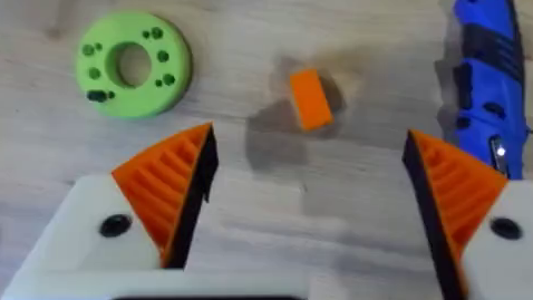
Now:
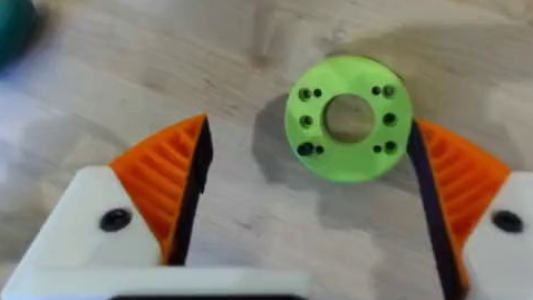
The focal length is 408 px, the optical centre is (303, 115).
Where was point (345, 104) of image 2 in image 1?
[130, 54]
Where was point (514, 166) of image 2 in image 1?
[276, 77]
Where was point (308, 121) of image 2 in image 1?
[97, 73]
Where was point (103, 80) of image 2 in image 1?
out of view
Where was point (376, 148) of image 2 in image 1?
[157, 83]
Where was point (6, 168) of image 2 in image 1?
out of view
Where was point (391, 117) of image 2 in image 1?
[166, 55]
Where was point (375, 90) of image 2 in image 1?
[145, 34]
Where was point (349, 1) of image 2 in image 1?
out of view
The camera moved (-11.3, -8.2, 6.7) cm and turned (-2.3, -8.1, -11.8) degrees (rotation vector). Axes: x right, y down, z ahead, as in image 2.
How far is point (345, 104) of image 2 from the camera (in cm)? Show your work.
Match in image 1: (130, 54)
Lens distortion: small
With the camera's turn undone = (130, 54) rotated by (2.3, 8.1, 11.8) degrees = (210, 13)
Disparity in x = 210 - 345 = -135 px
Pixels from centre = 210 - 303 = -93 px
Depth = (focal length * move right - pixels from centre * move ahead) / disparity = (408 * (-11.3) - (-93) * 6.7) / (-135) = (-4610.4 - (-623.1)) / (-135) = -3987.3 / (-135) = 29.5 cm
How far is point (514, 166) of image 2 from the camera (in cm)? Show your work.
Match in image 1: (276, 77)
Lens distortion: small
With the camera's turn undone = (276, 77) rotated by (2.3, 8.1, 11.8) degrees = (343, 62)
Disparity in x = 343 - 514 = -171 px
Pixels from centre = 343 - 303 = 40 px
Depth = (focal length * move right - pixels from centre * move ahead) / disparity = (408 * (-11.3) - 40 * 6.7) / (-171) = (-4610.4 - 268) / (-171) = -4878.4 / (-171) = 28.5 cm
